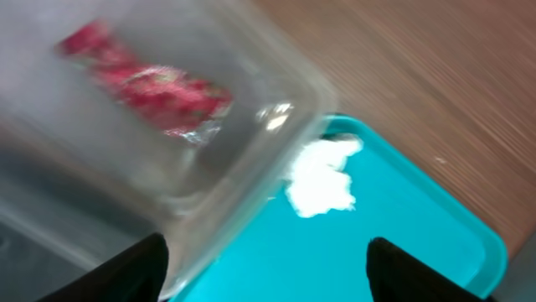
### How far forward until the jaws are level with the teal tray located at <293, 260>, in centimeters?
14.7

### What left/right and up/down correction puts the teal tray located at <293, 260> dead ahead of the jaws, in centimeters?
right: 2.8 / down: 16.9

